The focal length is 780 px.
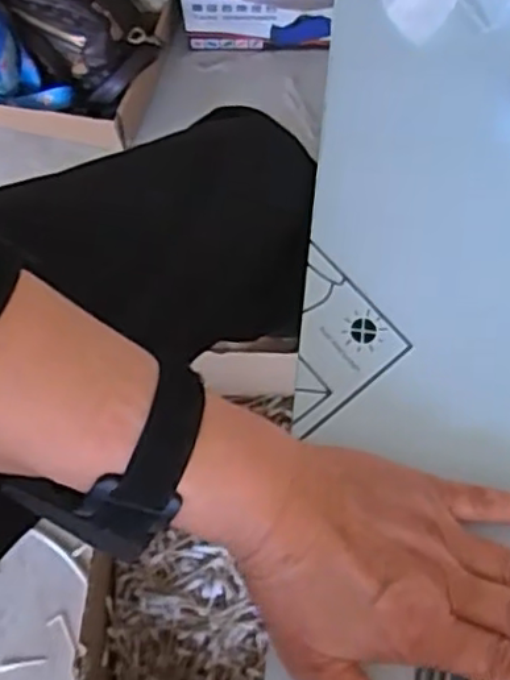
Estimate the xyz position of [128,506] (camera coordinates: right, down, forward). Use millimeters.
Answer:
(-47, 62, 318)

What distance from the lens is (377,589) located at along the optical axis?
335 mm

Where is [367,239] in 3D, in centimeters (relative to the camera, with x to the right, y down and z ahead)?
(6.5, -5.9, 44.7)

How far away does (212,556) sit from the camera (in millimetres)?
732

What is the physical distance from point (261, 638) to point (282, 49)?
2.446 ft

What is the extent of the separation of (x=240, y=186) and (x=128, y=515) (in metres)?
0.204

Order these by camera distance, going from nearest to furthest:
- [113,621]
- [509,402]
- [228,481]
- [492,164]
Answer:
[228,481] → [509,402] → [492,164] → [113,621]

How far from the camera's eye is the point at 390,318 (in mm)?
419

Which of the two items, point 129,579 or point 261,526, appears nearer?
point 261,526

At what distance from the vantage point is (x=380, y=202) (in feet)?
1.492

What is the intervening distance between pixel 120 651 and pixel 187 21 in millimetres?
745

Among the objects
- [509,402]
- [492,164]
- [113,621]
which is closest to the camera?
[509,402]

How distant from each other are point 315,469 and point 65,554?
0.536 meters

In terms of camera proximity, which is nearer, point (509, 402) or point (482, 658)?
point (482, 658)

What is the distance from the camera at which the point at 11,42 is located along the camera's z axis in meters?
0.950

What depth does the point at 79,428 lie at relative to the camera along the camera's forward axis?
11.67 inches

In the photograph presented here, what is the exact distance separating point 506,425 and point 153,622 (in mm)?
442

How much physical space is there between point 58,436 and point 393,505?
149 mm

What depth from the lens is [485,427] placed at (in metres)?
0.392

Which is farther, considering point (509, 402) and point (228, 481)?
point (509, 402)

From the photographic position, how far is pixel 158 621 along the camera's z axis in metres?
0.726

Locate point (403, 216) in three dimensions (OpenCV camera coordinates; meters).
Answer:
(0.088, -0.073, 0.449)

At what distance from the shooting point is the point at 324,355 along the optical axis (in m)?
0.413
